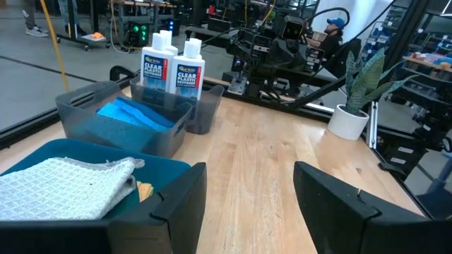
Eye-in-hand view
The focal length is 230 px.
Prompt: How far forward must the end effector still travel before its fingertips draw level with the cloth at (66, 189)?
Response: That'd be 0.077 m.

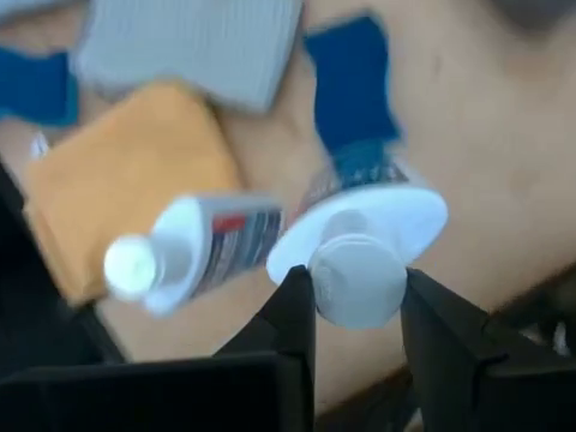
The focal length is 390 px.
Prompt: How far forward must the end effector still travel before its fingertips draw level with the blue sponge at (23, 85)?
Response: That'd be 0.297 m.

